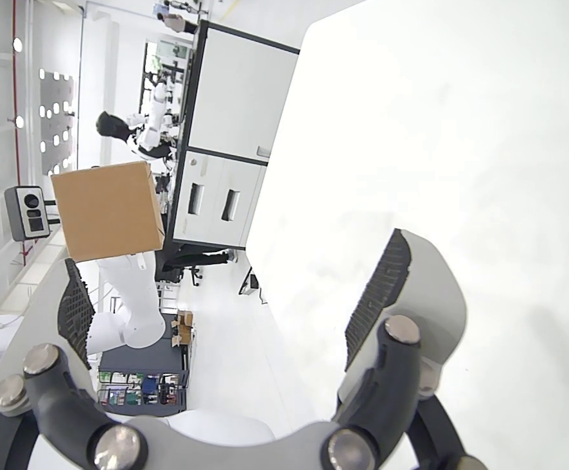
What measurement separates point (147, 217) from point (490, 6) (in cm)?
38.3

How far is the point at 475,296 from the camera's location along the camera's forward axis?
0.28 m

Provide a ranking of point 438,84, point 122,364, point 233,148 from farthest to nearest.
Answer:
point 122,364 > point 233,148 > point 438,84

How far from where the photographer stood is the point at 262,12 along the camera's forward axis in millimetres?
3323

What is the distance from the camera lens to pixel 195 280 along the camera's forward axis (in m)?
4.79

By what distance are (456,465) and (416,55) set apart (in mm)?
434

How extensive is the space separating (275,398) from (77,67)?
7.40 meters

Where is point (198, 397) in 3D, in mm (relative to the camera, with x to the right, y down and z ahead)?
(-1136, 2121, 3840)

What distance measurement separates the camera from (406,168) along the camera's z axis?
38.1 centimetres

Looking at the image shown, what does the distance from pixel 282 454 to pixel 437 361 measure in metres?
0.05

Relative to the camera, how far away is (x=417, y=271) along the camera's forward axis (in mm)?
88

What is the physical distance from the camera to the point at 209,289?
166.20 inches

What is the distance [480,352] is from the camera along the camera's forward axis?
10.55 inches

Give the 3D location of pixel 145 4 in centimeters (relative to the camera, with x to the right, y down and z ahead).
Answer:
(-282.3, -472.7, 576.6)

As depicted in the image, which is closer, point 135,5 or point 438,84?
point 438,84

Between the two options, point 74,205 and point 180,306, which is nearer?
point 74,205

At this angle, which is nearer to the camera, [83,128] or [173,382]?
[173,382]

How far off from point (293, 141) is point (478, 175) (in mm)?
461

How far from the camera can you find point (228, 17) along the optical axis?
4.52 metres

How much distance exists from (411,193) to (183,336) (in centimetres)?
468.5

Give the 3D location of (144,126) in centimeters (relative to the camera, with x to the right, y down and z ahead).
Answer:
(-100.7, -77.4, 206.5)

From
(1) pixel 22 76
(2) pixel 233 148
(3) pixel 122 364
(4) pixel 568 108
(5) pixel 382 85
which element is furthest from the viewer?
(1) pixel 22 76

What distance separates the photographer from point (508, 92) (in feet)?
0.91
